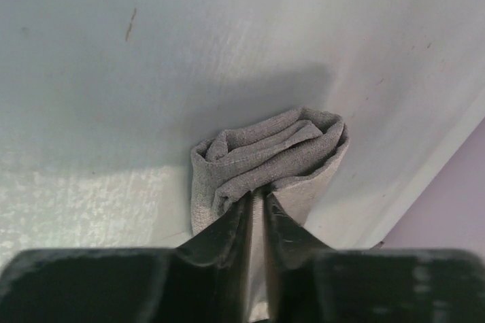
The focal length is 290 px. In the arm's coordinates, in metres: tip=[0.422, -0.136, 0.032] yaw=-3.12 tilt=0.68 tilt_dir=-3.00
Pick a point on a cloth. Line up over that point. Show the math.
Cloth: pixel (283, 152)
Where the gripper would land: (229, 172)
Gap right in the image ≈ 0.023 m
Gap up in the image ≈ 0.014 m
Image right, in the arm's axes = (cos(yaw), sin(yaw)) = (cos(-3.12), sin(-3.12)) = (-1.000, -0.022)
Image up, in the arm's axes = (-sin(yaw), cos(yaw)) = (0.022, -1.000)
Move = gap right · image right + gap up · image up = 0.023 · (-1.000, -0.022) + 0.014 · (0.022, -1.000) = (-0.023, -0.015) m
New position = tip + move = (0.422, -0.136) + (-0.023, -0.015) = (0.399, -0.151) m
Length of the move = √((-0.023)² + (-0.015)²) = 0.027 m
Lined up already (within 0.02 m)? 0.027 ≥ 0.02, so no
